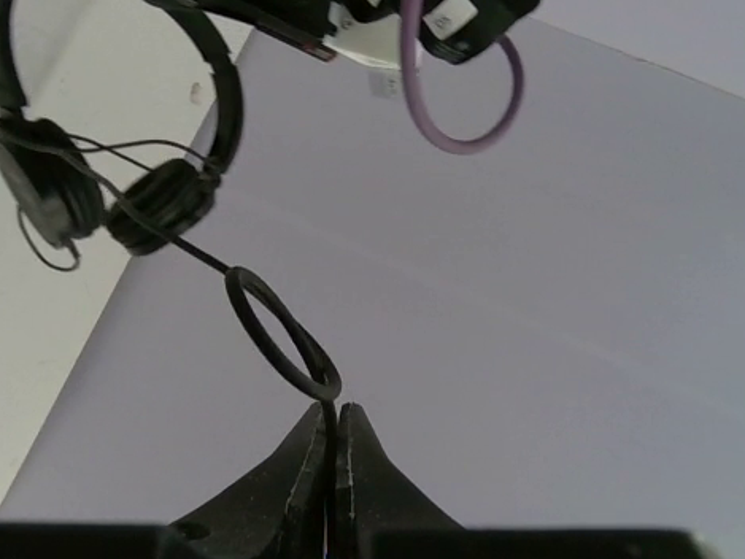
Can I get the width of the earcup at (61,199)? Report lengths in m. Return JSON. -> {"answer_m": 0.042}
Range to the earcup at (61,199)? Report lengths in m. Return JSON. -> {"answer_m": 0.336}
